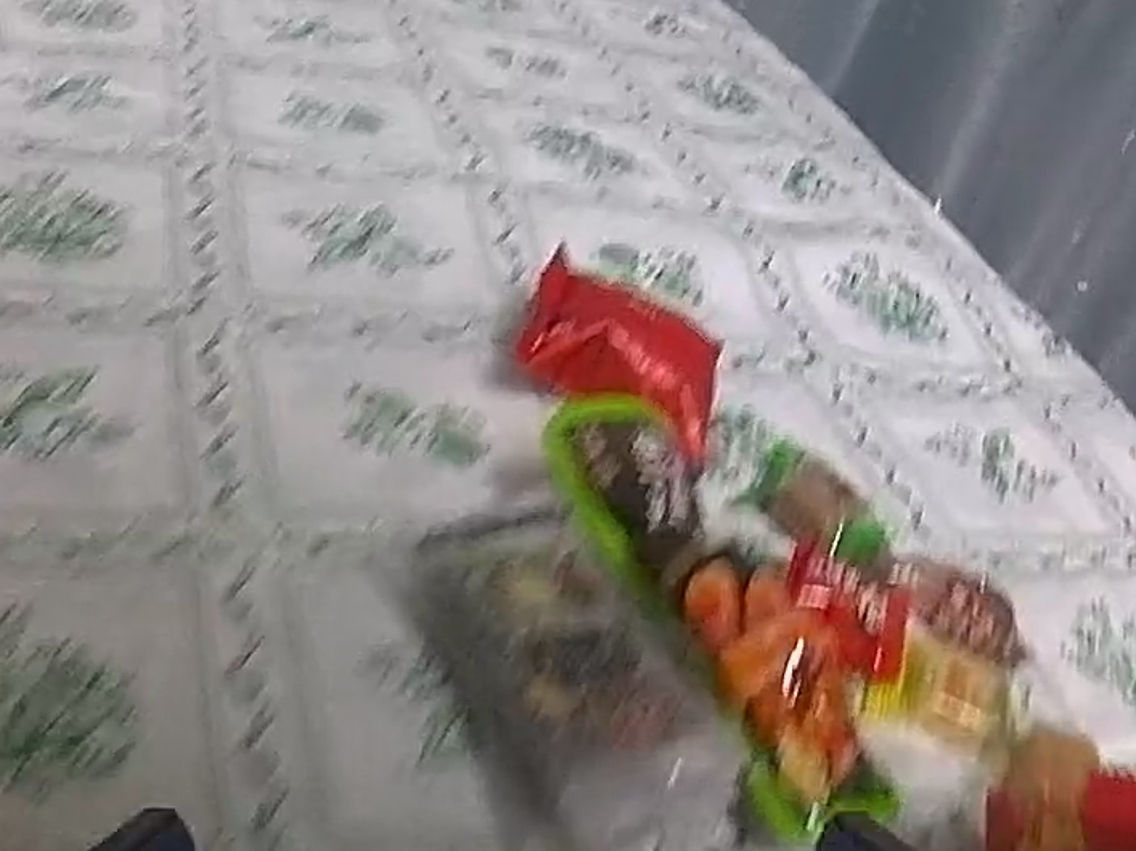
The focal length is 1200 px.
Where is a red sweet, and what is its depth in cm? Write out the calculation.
Pixel: (590, 336)
Edge pixels: (532, 304), (711, 401)
Size in pixels = sqrt((711 - 532)**2 + (401 - 304)**2) = 204 px
Actual size ~ 5.7 cm
Depth = focal length * actual size / size in pixels = 1200 * 5.7 / 204 = 33.5 cm
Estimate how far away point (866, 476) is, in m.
0.36
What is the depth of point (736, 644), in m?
0.25
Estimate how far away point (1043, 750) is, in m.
0.27
